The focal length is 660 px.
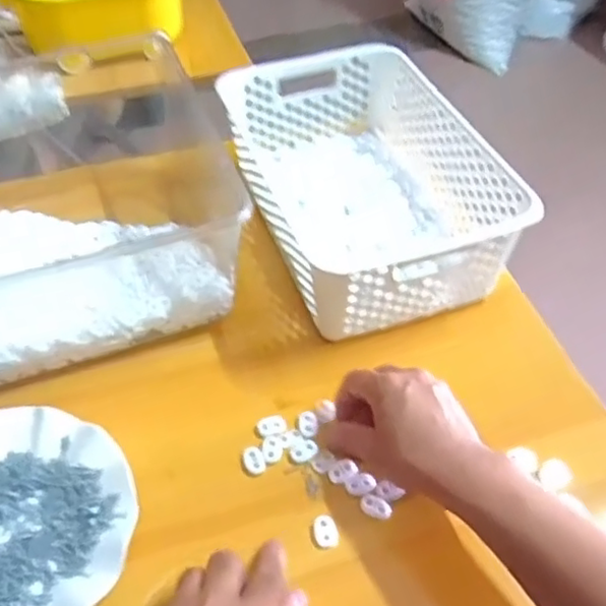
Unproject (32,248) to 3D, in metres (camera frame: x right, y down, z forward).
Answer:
(-0.272, -0.054, 0.660)

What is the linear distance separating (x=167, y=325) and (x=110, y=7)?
1.643ft

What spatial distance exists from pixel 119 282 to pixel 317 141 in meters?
0.290

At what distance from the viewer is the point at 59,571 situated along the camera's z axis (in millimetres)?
453

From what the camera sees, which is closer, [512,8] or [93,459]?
[93,459]

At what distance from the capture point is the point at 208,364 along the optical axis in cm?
58.1

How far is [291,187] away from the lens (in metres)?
0.696

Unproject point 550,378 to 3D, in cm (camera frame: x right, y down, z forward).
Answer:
(21.5, 6.6, 57.2)

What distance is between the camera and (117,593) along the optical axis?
17.84 inches

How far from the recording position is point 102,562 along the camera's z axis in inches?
17.63

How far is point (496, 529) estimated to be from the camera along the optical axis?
1.287ft

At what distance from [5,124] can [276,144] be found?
0.378m

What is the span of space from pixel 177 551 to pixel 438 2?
69.20 inches

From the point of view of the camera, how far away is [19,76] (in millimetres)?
882

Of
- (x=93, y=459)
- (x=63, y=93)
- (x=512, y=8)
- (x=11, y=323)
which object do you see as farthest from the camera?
(x=512, y=8)

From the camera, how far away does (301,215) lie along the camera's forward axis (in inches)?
26.11

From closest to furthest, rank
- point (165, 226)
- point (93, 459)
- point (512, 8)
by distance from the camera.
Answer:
1. point (93, 459)
2. point (165, 226)
3. point (512, 8)

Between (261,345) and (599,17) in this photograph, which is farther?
(599,17)

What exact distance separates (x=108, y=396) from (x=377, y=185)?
0.340 m

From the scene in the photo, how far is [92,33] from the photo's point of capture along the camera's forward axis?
34.10 inches

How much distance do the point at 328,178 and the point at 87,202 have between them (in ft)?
0.866

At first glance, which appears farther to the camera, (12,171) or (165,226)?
(12,171)

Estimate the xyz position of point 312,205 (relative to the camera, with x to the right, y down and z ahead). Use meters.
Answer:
(0.010, -0.098, 0.670)
